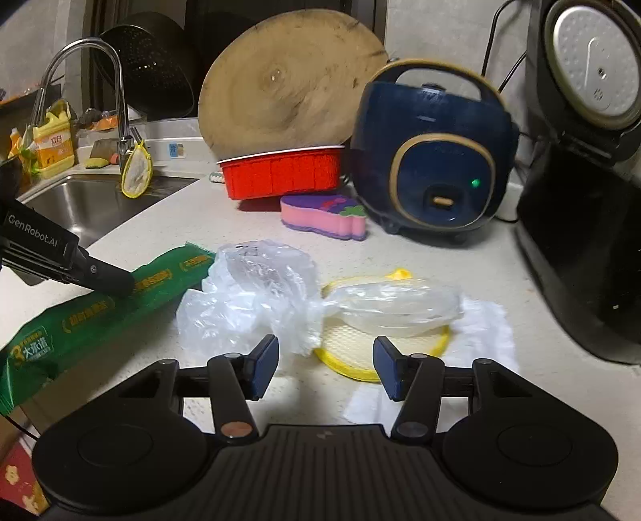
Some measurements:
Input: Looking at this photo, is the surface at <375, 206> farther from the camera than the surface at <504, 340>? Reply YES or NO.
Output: YES.
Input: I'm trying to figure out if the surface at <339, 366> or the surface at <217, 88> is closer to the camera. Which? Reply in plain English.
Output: Looking at the surface at <339, 366> and the surface at <217, 88>, the camera sits closer to the surface at <339, 366>.
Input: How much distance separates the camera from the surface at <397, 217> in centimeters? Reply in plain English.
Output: The depth at the surface at <397, 217> is 34cm.
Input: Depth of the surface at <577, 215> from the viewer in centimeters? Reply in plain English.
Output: From the viewpoint of this photo, the surface at <577, 215> is 21cm away.
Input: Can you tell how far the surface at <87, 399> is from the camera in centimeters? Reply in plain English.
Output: The estimated depth of the surface at <87, 399> from the camera is 15cm.
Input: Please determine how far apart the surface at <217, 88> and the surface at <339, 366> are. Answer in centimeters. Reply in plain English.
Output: The actual distance between the surface at <217, 88> and the surface at <339, 366> is close to 58cm.
